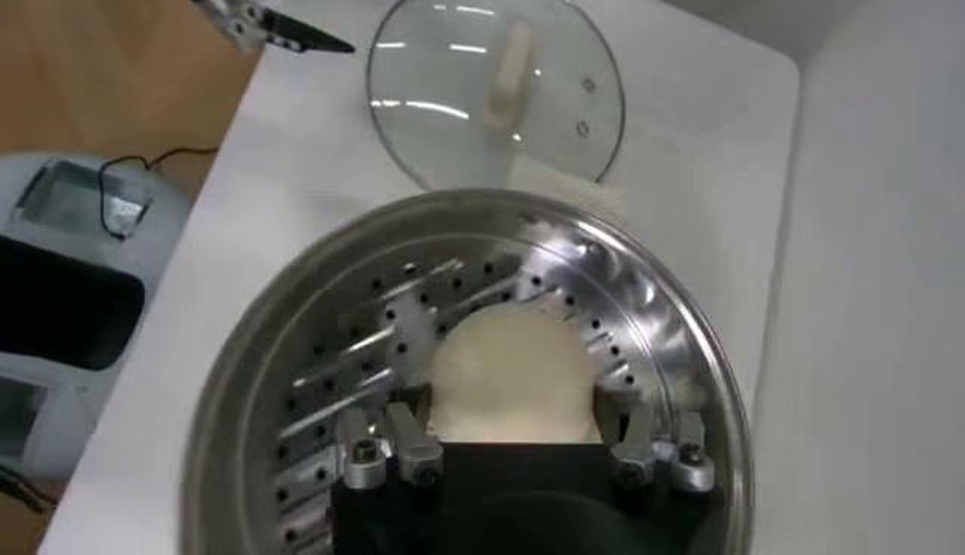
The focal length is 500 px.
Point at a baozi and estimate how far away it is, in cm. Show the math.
Location: (513, 370)
Opposite edges: (430, 372), (596, 372)
Apparent size = 596 - 430 = 166 px
True size ≈ 7.6 cm
Depth = focal length · true size / apparent size = 500 · 7.6 / 166 = 22.9 cm
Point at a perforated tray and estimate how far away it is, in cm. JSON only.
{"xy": [335, 386], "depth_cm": 30.9}
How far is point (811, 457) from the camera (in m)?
0.443
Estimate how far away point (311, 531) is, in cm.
29.0
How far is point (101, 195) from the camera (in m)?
0.930
